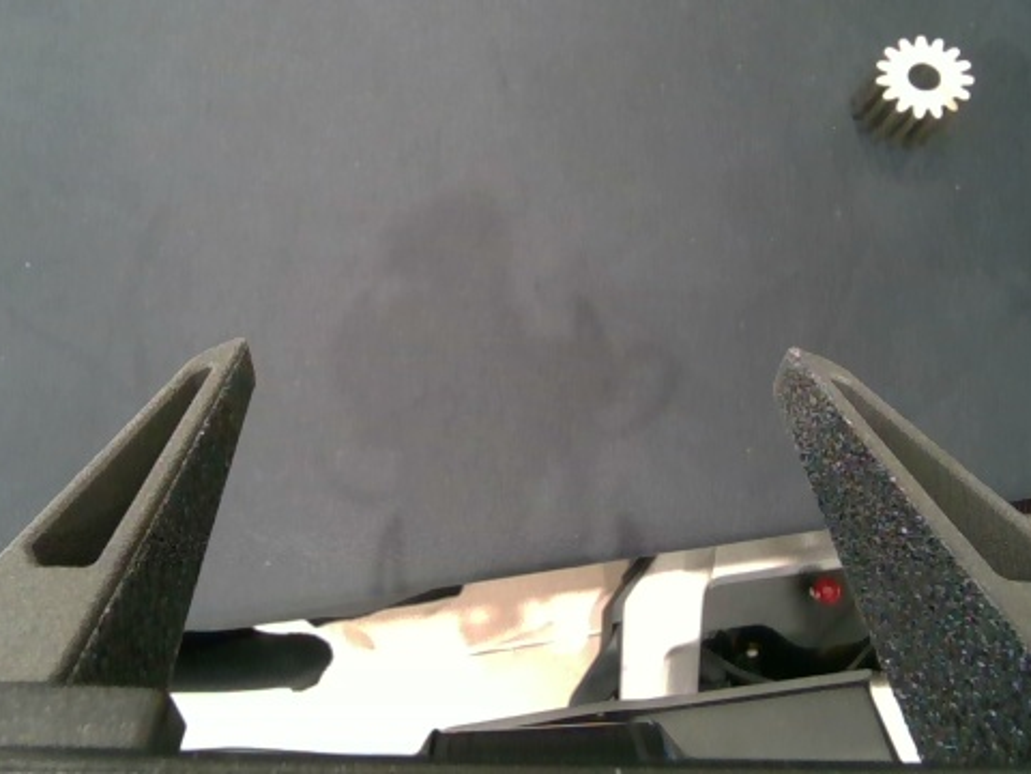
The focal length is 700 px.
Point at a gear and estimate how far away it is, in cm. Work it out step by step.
Location: (913, 95)
Opposite edges: (876, 64), (949, 113)
Size in the image = √((949 − 876)² + (113 − 64)²) = 88 px
Physical size ≈ 4.0 cm
Depth = focal length × physical size / size in the image = 700 × 4.0 / 88 = 31.8 cm
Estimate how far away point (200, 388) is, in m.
0.107
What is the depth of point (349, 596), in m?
0.312
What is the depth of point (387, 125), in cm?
35.9
